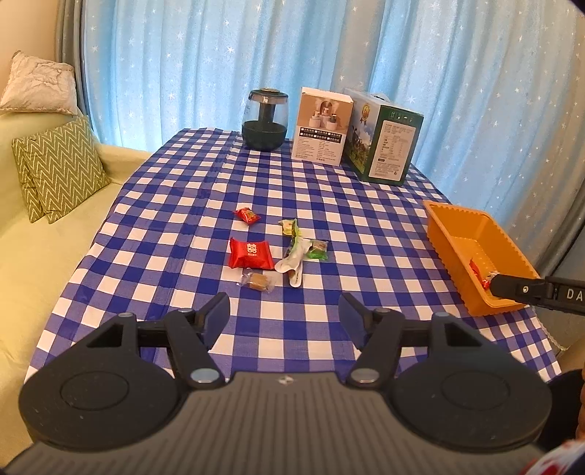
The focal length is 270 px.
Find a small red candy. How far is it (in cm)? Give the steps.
Pixel: (246, 254)
Edge pixels: (231, 252), (271, 255)
Size in the image = √((271 - 231)² + (255 - 252)²) = 40 px
Real size ≈ 5.8 cm
Distance from the camera = focal length × real size / size in the image = 270 × 5.8 / 40 = 39.1 cm
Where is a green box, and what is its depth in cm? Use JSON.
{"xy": [382, 134], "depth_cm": 59.1}
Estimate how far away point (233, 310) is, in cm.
32.2
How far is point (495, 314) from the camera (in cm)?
35.4
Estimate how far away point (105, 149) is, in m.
1.057
